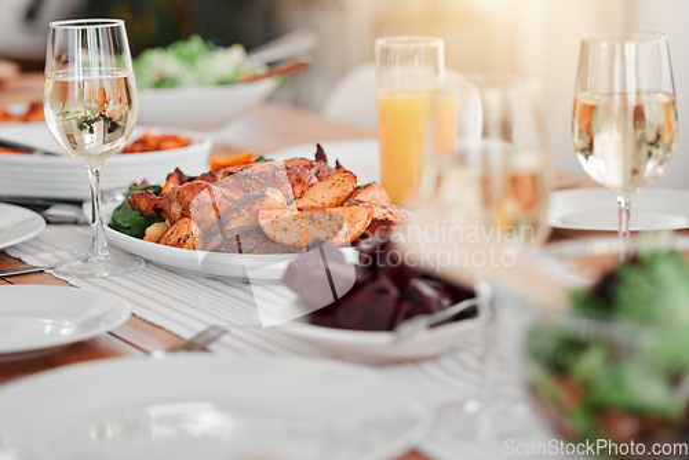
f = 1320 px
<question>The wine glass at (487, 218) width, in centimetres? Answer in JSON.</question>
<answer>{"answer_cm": 7.6}</answer>
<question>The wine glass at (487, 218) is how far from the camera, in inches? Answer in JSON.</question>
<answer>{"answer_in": 30.3}</answer>
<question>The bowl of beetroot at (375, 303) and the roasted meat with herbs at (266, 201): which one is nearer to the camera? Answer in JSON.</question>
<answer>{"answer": "bowl of beetroot"}</answer>
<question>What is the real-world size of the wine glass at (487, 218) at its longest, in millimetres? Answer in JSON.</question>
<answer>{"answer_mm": 213}</answer>
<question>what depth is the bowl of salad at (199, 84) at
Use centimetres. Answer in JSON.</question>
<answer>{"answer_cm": 185.4}</answer>
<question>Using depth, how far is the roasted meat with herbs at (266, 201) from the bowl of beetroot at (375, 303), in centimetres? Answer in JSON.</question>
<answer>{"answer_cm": 20.6}</answer>
